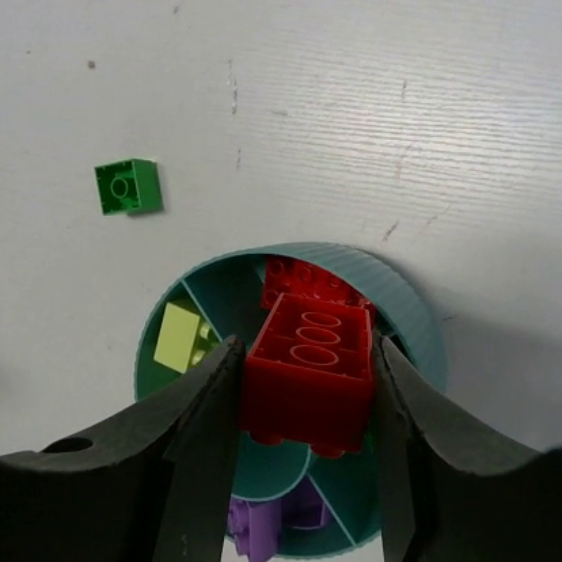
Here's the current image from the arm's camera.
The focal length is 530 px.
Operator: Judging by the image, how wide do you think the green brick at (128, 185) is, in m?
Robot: It's about 0.038m across.
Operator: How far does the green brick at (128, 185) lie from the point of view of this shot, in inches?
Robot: The green brick at (128, 185) sits about 13.4in away.
